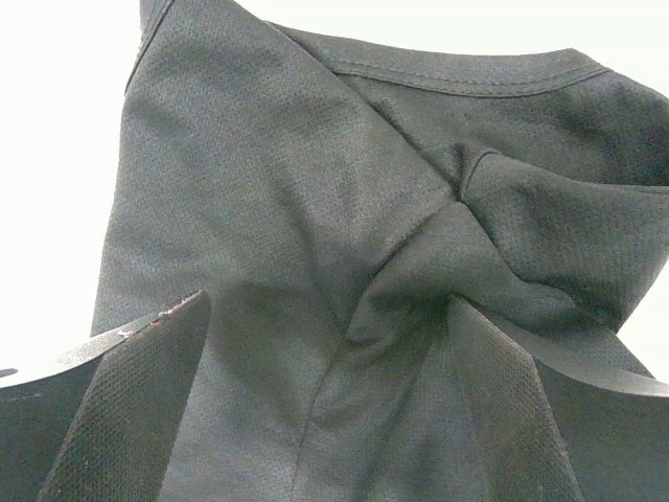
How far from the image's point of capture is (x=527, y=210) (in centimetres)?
13.6

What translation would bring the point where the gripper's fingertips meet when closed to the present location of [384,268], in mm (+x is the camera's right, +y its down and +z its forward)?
(20, -12, 0)

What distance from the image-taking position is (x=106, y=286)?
167 millimetres

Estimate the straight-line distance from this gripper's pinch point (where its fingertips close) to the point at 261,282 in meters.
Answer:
0.029

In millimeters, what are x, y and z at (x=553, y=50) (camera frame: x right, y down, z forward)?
(70, -66, 136)

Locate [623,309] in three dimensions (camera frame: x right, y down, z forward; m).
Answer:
(0.093, 0.020, 0.136)

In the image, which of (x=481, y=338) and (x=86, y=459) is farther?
(x=481, y=338)

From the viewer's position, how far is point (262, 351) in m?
0.166

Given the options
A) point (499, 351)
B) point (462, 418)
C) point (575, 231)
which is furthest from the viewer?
point (462, 418)

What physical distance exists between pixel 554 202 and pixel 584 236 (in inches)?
0.58

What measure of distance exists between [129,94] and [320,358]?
12.5 cm

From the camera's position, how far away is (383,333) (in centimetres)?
15.8

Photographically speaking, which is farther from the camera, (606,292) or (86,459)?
(606,292)

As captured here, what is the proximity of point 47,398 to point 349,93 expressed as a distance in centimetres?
12.3

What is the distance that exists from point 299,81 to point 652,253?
0.129 metres

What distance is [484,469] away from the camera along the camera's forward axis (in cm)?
11.1

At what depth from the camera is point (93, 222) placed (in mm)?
171

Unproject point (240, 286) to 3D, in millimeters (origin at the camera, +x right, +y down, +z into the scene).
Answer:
(-40, 15, 161)

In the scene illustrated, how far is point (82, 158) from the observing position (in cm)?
16.8

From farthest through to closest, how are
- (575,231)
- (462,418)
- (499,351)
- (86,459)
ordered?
(462,418) > (575,231) > (499,351) > (86,459)

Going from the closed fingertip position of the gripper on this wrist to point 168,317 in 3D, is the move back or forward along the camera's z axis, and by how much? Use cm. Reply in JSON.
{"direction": "back", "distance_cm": 3.2}

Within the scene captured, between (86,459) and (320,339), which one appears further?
(320,339)

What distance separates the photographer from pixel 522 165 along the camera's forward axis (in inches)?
5.35

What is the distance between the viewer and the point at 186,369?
0.128 meters

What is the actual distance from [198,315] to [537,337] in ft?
0.343

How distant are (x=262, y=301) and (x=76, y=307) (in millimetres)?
86

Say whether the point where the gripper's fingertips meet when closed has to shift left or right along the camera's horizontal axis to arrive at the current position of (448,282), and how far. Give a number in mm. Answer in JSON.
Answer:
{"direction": "right", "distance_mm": 42}
